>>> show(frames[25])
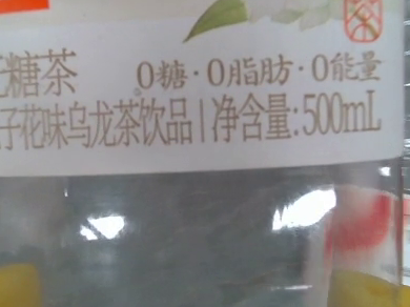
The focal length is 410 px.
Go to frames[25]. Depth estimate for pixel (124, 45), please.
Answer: Pixel (124, 45) sits 0.056 m from the camera.
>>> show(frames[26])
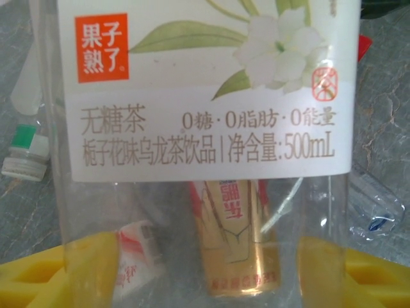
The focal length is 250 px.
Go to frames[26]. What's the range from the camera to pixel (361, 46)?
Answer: Judging by eye, pixel (361, 46) is 0.282 m from the camera.
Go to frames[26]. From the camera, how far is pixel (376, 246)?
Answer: Pixel (376, 246) appears at a camera distance of 0.246 m.
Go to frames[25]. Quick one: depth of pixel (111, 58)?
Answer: Measured from the camera, pixel (111, 58) is 0.056 m away.
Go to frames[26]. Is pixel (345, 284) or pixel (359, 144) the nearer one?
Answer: Of pixel (345, 284) and pixel (359, 144), the one in front from the camera's view is pixel (345, 284).
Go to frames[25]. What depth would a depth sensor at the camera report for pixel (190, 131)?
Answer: Pixel (190, 131) is at a depth of 0.058 m.
